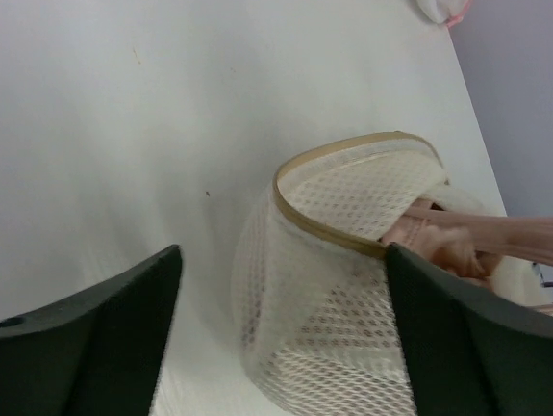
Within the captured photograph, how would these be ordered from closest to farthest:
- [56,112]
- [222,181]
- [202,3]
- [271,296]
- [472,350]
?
[472,350], [271,296], [56,112], [222,181], [202,3]

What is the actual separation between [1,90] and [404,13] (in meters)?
0.51

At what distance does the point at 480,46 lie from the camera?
64.7cm

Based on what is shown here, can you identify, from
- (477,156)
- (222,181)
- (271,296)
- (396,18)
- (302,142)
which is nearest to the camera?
(271,296)

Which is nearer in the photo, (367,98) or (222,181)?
(222,181)

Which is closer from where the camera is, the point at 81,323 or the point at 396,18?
the point at 81,323

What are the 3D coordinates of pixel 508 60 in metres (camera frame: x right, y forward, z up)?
(0.394, 0.624, 0.251)

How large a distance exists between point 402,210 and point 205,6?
0.705 feet

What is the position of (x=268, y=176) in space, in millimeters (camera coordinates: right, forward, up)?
(-6, 287, 24)

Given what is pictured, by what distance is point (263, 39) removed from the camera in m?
0.31

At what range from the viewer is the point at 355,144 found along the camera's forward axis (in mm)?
200

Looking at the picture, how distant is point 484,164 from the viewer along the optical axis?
0.61m

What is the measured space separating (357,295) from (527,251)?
0.251 ft

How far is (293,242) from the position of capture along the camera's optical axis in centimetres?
15.5

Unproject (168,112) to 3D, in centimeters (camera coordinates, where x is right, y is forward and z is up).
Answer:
(-6.9, 24.1, 6.1)

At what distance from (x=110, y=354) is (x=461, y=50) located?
0.76m

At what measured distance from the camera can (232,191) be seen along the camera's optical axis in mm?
262

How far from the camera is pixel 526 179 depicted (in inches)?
25.65

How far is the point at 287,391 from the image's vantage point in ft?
0.54

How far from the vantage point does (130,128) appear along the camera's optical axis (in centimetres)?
22.2

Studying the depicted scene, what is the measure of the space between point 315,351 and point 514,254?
9.6 cm

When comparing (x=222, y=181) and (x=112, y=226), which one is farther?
(x=222, y=181)
